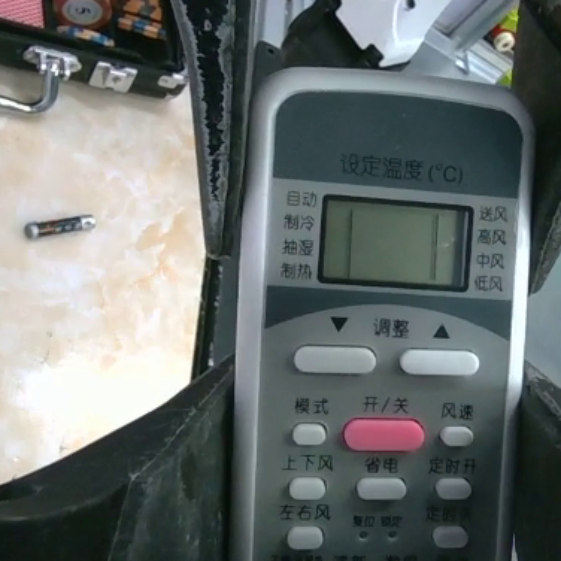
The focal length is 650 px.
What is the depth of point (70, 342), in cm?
40.1
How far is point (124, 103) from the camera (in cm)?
49.6
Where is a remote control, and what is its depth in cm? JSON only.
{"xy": [387, 202], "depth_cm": 11.5}
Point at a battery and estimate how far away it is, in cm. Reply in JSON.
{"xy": [70, 224], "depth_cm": 42.5}
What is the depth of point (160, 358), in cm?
43.3
